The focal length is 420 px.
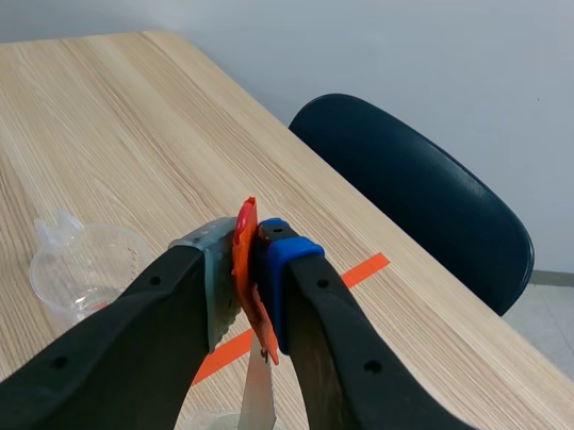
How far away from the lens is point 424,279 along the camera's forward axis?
20.92 inches

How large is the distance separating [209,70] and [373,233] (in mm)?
441

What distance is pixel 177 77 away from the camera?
736 mm

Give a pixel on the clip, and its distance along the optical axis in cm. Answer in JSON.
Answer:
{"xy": [246, 237], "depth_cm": 11.9}

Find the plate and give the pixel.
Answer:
(257,397)

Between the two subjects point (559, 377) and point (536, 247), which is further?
point (536, 247)

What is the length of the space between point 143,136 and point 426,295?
447 millimetres

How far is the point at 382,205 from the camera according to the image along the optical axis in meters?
0.640

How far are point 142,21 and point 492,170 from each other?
966 mm

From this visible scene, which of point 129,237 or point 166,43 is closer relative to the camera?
point 129,237

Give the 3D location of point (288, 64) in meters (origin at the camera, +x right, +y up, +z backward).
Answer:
(0.002, 0.328, -0.914)

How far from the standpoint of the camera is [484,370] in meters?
0.455

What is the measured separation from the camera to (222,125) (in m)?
0.668

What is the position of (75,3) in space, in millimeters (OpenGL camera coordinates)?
(-404, 403, -797)

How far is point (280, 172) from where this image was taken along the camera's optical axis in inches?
24.22

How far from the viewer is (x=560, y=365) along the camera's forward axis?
1.380 metres

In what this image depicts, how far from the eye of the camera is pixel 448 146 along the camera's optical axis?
1.099 meters

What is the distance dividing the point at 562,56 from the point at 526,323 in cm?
95.2
